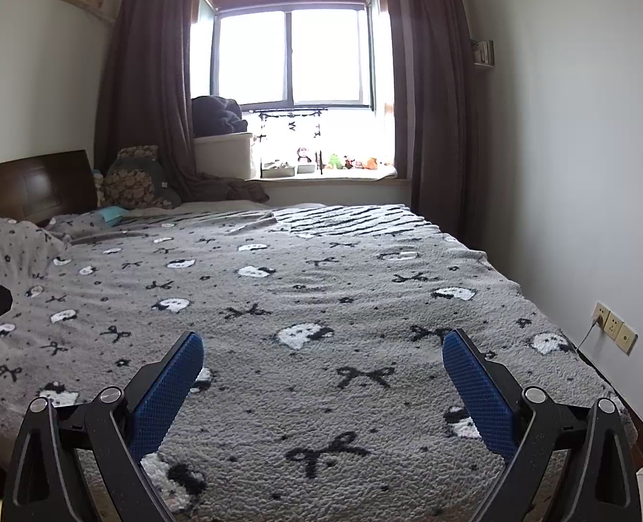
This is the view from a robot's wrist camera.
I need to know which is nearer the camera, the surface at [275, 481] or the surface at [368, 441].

The surface at [275, 481]

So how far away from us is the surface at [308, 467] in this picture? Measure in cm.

About 26.1 cm

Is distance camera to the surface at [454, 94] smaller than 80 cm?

No

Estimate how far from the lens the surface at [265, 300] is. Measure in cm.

About 61.5 cm

